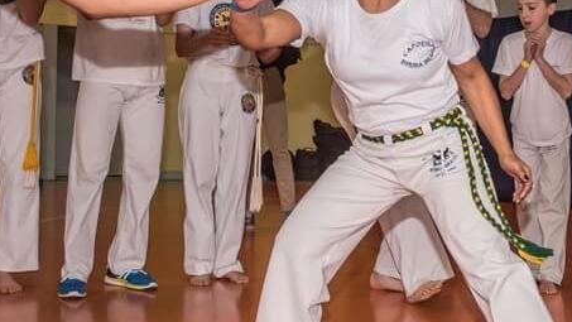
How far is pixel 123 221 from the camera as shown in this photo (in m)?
5.25

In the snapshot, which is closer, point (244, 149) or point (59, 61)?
point (244, 149)

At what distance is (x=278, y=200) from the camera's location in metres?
11.5

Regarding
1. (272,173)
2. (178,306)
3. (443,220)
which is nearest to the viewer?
(443,220)

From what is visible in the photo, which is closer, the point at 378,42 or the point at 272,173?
the point at 378,42

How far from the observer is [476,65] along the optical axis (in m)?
3.47

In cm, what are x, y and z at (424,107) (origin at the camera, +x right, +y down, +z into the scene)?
(48, -19, 334)

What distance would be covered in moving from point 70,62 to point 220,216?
10.1 meters

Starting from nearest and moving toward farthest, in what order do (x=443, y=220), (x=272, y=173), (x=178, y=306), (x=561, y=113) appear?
(x=443, y=220) < (x=178, y=306) < (x=561, y=113) < (x=272, y=173)

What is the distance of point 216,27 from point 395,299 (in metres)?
1.83

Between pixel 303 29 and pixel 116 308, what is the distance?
6.53 ft

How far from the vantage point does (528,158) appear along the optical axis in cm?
578

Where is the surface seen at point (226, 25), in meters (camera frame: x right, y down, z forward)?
(-0.34, -0.77, 5.44)

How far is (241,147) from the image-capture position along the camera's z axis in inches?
222

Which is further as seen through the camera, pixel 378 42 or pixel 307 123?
pixel 307 123

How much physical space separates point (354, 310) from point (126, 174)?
1.43 meters

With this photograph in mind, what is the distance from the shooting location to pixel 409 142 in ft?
10.8

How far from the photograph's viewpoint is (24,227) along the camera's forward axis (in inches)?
200

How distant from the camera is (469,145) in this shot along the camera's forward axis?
3289mm

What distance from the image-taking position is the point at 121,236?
207 inches

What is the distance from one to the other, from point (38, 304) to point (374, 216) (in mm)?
2116

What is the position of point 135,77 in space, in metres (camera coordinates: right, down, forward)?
(-0.81, -0.45, 5.10)

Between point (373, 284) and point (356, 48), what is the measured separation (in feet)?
8.23
